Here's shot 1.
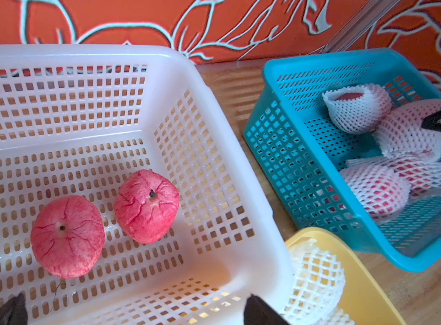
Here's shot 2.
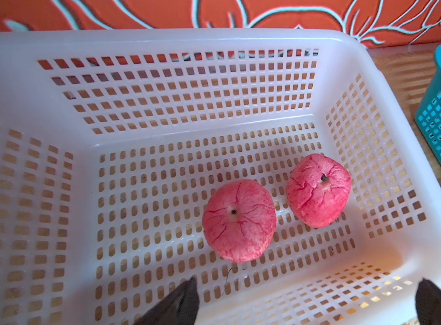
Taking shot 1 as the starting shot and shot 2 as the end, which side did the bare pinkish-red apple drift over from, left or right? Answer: Left.
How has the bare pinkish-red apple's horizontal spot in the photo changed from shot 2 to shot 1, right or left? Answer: Left.
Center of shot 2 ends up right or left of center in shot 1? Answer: Left.
